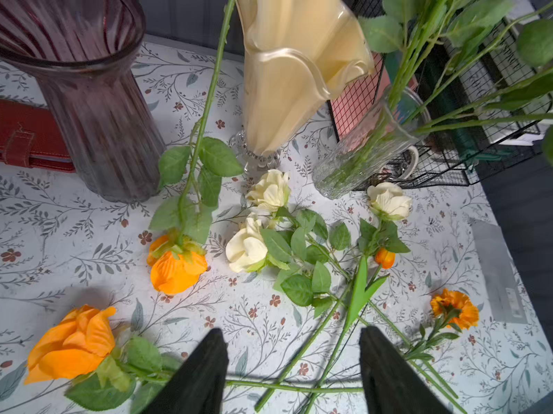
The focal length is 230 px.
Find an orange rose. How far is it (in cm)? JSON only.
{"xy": [71, 350], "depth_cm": 21.3}
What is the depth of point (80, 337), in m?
0.219
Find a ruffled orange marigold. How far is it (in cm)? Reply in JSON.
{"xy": [453, 299], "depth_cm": 42.9}
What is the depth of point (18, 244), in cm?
26.1
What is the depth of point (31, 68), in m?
0.132
